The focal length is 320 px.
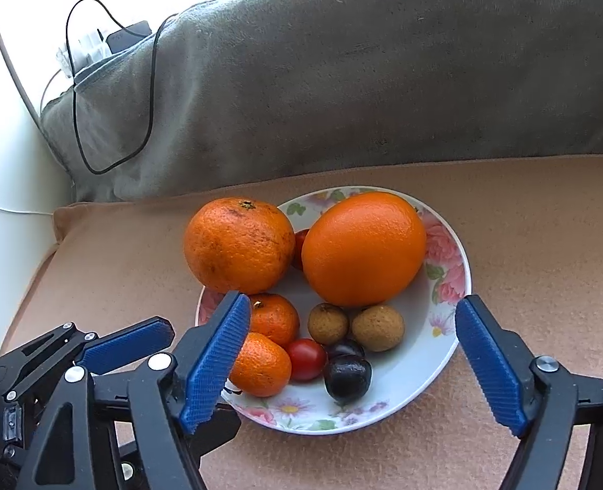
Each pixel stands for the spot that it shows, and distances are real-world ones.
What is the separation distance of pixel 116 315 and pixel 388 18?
0.354 m

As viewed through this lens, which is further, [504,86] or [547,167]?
[547,167]

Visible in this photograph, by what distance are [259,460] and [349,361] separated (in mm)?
89

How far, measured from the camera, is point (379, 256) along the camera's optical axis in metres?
0.163

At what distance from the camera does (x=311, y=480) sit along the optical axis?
144 mm

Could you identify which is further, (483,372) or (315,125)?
(315,125)

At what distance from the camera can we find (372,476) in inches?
5.31

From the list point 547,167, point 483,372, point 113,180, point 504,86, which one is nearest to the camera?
point 483,372

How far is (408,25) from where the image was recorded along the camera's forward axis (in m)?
0.166

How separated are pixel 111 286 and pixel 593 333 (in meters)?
0.435

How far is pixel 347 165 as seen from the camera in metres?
0.279

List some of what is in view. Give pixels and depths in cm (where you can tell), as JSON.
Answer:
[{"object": "black cable", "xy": [77, 134]}, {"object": "cushion", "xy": [583, 275], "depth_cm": 14.9}, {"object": "cherry tomato", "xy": [307, 359], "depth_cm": 17.5}, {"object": "flowered plate", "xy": [424, 344], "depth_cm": 15.5}, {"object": "grey blanket", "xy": [401, 66], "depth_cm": 19.1}]

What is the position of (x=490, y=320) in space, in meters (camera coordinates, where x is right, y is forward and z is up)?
(0.060, 0.089, -0.026)

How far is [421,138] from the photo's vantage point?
0.779 feet

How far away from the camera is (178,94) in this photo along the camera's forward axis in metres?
0.259

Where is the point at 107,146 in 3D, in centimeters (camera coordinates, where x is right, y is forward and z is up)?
(-24.7, 33.6, 11.3)

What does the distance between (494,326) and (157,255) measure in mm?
324

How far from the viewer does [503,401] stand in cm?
6.7
